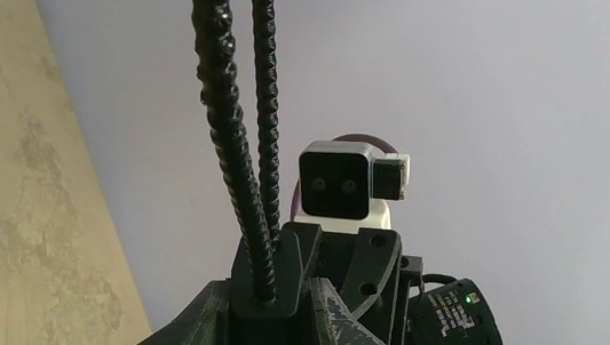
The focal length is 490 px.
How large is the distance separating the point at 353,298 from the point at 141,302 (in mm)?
605

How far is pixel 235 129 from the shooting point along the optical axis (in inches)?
3.52

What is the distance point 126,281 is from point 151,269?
6.2 cm

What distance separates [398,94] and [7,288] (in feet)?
1.924

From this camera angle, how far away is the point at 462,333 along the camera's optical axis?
296 millimetres

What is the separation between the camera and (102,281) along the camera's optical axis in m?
0.643

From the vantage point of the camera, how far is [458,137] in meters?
0.770

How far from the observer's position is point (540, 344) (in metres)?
0.745

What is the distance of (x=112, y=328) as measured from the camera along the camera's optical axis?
621mm

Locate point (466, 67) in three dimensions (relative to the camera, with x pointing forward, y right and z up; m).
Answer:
(0.776, 0.250, 0.161)

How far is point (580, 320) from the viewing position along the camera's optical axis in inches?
29.28

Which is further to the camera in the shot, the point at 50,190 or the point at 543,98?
the point at 543,98

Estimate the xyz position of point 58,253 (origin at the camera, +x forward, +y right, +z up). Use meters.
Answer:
(0.565, -0.289, -0.095)

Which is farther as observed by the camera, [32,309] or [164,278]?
[164,278]

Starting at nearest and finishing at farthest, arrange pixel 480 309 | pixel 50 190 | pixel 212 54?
pixel 212 54 < pixel 480 309 < pixel 50 190

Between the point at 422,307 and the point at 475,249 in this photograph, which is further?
the point at 475,249

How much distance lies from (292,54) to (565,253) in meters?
0.525

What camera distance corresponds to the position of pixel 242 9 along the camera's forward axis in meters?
0.810

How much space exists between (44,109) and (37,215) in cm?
18.2

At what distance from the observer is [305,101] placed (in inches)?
30.97

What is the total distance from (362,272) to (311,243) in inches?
1.21

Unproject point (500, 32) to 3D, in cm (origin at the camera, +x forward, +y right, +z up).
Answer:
(77.6, 30.2, 21.5)

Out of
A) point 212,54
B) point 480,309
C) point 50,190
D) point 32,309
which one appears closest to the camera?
point 212,54
